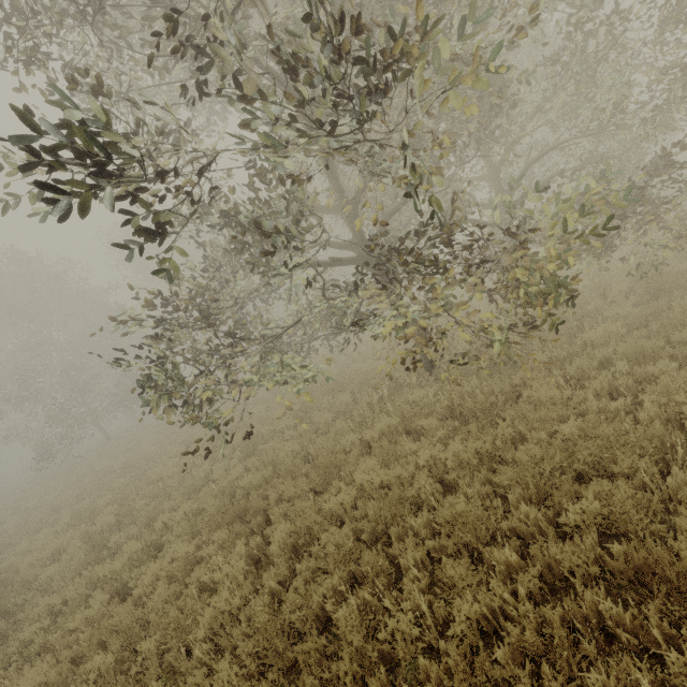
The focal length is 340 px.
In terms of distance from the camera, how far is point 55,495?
19297 millimetres

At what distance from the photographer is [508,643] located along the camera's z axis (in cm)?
338

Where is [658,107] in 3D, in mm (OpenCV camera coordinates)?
(7187, -5375, 7836)

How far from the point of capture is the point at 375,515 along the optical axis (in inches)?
221

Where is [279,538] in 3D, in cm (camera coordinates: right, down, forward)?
(-108, 329, 581)

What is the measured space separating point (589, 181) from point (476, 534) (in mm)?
4705

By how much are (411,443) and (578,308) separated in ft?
23.3

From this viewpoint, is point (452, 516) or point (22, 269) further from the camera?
point (22, 269)

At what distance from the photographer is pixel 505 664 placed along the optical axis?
307 cm

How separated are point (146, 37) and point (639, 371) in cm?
1554

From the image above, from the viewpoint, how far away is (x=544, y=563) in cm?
371

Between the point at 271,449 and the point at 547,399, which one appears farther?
the point at 271,449

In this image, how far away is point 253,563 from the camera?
6.30 m

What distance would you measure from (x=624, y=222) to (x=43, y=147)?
1147 cm

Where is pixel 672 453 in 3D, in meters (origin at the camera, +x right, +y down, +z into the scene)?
(4.24, 1.42, 4.43)

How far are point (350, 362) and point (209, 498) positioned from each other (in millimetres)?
9713

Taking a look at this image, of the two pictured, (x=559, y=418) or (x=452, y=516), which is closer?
(x=452, y=516)

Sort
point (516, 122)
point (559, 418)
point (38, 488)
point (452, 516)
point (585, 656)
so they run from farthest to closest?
point (38, 488), point (516, 122), point (559, 418), point (452, 516), point (585, 656)

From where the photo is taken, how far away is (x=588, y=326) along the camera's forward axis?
7871 millimetres

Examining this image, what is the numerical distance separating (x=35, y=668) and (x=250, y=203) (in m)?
8.55

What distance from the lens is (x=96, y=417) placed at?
29.0 metres

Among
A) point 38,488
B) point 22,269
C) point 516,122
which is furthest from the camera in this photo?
point 22,269
